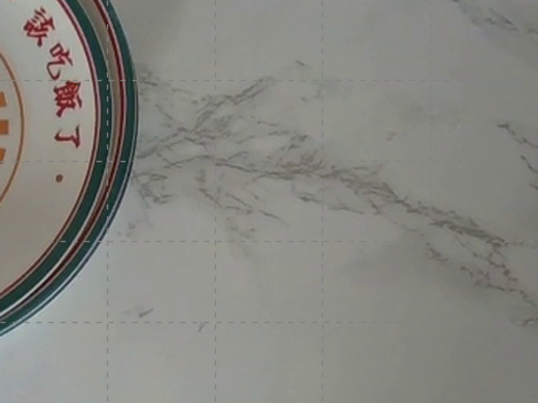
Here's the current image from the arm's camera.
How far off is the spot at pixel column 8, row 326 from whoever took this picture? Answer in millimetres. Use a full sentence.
The spot at pixel column 8, row 326 lies at roughly 223 mm from the camera.
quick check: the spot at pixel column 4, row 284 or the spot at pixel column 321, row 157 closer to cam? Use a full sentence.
Looking at the spot at pixel column 4, row 284 and the spot at pixel column 321, row 157, the camera sits closer to the spot at pixel column 4, row 284.
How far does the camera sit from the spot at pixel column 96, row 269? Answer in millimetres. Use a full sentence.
The scene depth at the spot at pixel column 96, row 269 is 258 mm.
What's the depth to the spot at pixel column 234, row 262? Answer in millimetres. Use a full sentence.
The range from the camera to the spot at pixel column 234, row 262 is 263 mm.
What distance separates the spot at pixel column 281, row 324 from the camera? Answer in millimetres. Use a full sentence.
The distance between the lens and the spot at pixel column 281, row 324 is 259 mm.
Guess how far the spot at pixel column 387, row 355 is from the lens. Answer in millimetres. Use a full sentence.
From where the picture was taken, the spot at pixel column 387, row 355 is about 260 mm away.
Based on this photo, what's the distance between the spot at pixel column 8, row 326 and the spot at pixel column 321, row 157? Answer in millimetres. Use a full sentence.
The spot at pixel column 321, row 157 lies at a distance from the spot at pixel column 8, row 326 of about 149 mm.
